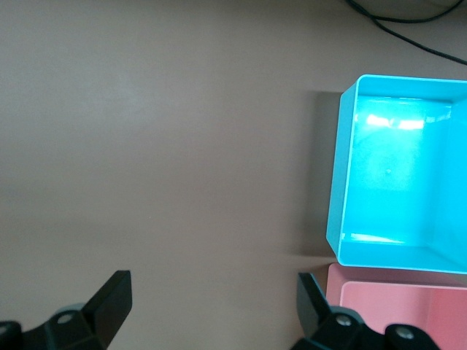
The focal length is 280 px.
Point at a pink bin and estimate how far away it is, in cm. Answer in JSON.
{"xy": [428, 300], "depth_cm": 58.6}
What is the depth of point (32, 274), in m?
0.595
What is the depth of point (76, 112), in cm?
55.8
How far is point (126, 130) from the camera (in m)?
0.560
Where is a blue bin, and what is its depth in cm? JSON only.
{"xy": [398, 205], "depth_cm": 56.9}
